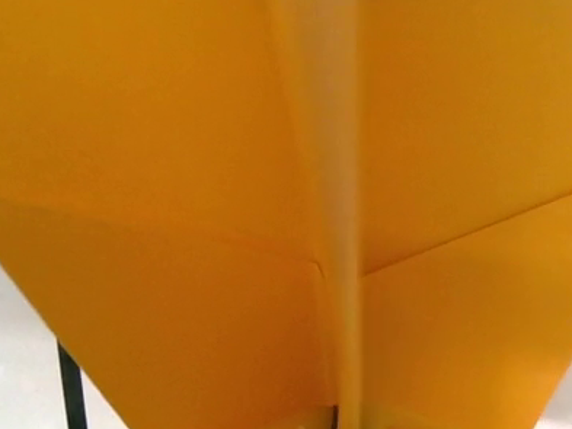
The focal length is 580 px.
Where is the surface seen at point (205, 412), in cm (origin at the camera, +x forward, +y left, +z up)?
(10.2, 1.4, -3.5)

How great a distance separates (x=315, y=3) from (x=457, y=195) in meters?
0.036

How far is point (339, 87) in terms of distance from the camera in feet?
0.283

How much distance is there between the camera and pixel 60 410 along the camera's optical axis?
0.112 meters

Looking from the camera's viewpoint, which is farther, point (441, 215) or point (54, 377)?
point (54, 377)

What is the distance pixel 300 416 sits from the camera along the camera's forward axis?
83mm

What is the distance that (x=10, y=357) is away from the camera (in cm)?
11.1

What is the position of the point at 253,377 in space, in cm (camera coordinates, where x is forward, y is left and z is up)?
(9.9, 0.5, -2.8)

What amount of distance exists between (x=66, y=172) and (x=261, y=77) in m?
0.035

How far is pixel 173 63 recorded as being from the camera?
0.089 metres

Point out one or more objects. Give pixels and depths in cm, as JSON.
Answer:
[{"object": "paper plane", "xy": [159, 157], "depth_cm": 9.2}]

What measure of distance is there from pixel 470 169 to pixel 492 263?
0.016 metres

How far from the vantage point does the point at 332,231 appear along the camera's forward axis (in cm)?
9.1

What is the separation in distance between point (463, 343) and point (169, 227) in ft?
0.169

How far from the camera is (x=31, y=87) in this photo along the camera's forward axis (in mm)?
93

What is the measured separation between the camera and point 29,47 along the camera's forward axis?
0.299 feet

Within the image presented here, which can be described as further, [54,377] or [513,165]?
[54,377]
